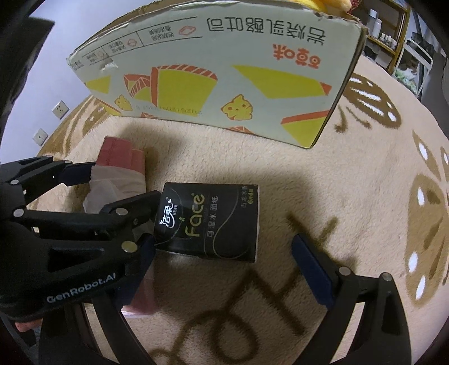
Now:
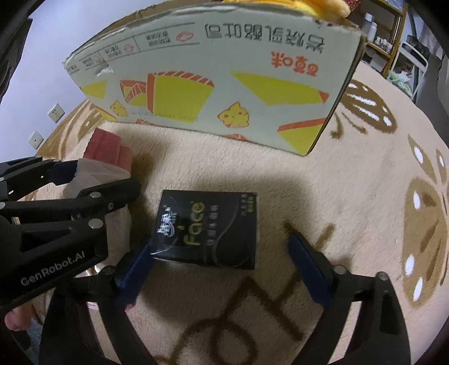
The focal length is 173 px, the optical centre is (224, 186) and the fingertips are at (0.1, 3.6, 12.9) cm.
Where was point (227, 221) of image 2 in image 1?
[227, 213]
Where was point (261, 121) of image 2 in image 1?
[264, 114]
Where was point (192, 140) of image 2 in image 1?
[196, 133]
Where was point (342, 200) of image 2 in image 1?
[346, 193]
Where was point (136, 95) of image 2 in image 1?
[140, 89]
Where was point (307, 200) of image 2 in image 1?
[310, 193]
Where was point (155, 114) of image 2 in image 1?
[159, 107]
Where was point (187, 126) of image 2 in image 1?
[191, 119]
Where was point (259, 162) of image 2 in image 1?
[262, 156]
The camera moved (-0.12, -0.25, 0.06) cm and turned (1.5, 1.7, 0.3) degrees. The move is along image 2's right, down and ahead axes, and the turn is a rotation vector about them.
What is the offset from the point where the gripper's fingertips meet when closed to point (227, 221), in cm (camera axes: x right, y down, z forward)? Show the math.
In image 1: (227, 213)
Lens distortion: small
Corrected for the turn = (227, 213) rotated by (-1.5, -1.7, -0.3) degrees = (222, 218)
Disparity in x = 222 - 227 = -5 px, too small to triangulate
Depth by eye ≈ 9.2 cm
Right of the camera = (x - centre x) · depth / focal length = (227 - 224) · 9.2 / 173 = 0.2 cm
Down from the camera = (y - centre y) · depth / focal length = (221 - 186) · 9.2 / 173 = 1.9 cm
Offset = (right, down, depth) - fingertips = (0.2, 1.9, 9.2) - (0.1, 3.6, 12.9) = (0.1, -1.7, -3.7) cm
Between the fingers? no
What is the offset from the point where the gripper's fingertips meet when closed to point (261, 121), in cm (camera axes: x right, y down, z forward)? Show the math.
In image 1: (264, 114)
Lens distortion: small
Corrected for the turn = (264, 114) rotated by (-1.5, -1.7, -0.3) degrees = (258, 120)
Disparity in x = 258 - 261 = -3 px, too small to triangulate
Depth by eye ≈ 11.3 cm
Right of the camera ≈ 2.6 cm
Down from the camera ≈ -4.5 cm
Offset = (right, down, depth) - fingertips = (2.6, -4.5, 11.3) - (0.1, 3.6, 12.9) = (2.5, -8.1, -1.6) cm
Between the fingers? no
